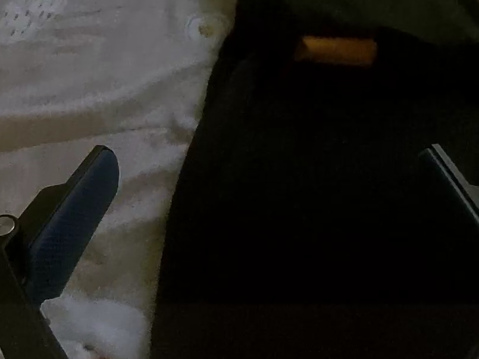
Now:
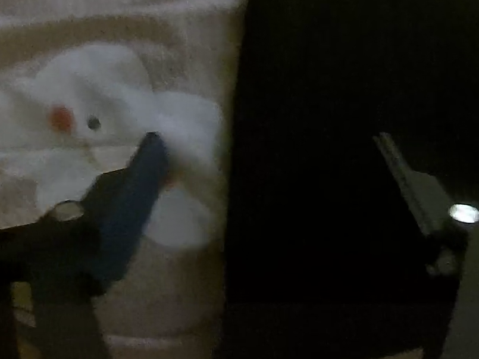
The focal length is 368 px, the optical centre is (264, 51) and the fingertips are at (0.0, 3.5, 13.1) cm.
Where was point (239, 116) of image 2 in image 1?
[158, 319]
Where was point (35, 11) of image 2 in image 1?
out of view
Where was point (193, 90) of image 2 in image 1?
[121, 297]
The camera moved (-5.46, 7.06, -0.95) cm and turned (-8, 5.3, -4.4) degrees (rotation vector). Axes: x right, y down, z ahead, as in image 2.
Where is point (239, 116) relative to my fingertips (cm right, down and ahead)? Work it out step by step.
In image 1: (158, 319)
Lens distortion: too large to triangulate
Depth ≈ 13.6 cm
Right of the camera = (x - centre x) * depth / focal length = (239 - 264) * 13.6 / 368 = -0.9 cm
Down from the camera = (y - centre y) * depth / focal length = (116 - 51) * 13.6 / 368 = 2.4 cm
Offset = (right, down, depth) - fingertips = (-0.9, 2.4, 13.6) - (0.0, 3.5, 13.1) = (-0.9, -1.1, 0.5) cm
Would closing now pinch that exact spot? maybe
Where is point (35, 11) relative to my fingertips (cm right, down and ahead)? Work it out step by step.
In image 1: out of view, so can't triangulate
Depth ≈ 14.2 cm
Right of the camera ≈ -10.3 cm
Down from the camera ≈ -1.8 cm
Offset = (right, down, depth) - fingertips = (-10.3, -1.8, 14.2) - (0.0, 3.5, 13.1) = (-10.3, -5.3, 1.1) cm
Would closing now pinch that exact spot? no
